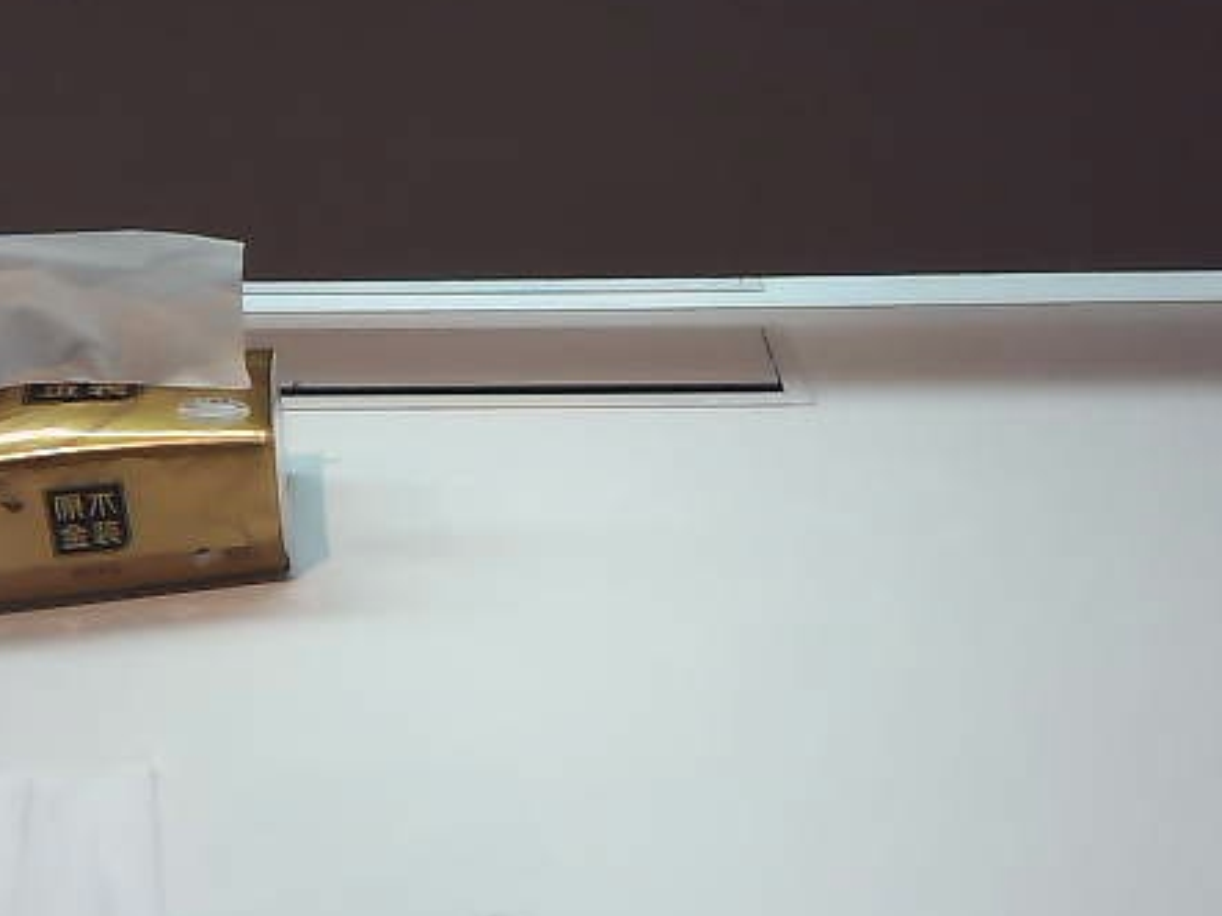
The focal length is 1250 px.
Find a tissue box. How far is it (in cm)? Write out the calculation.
Location: (78, 520)
Edges: (66, 386), (92, 596)
Size in the image = sqrt((92 - 66)**2 + (596 - 386)**2) = 212 px
Actual size ~ 7.8 cm
Distance from the camera = focal length * actual size / size in the image = 1250 * 7.8 / 212 = 46.0 cm
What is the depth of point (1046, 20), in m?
0.668
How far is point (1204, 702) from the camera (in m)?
0.399
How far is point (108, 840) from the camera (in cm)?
34.4
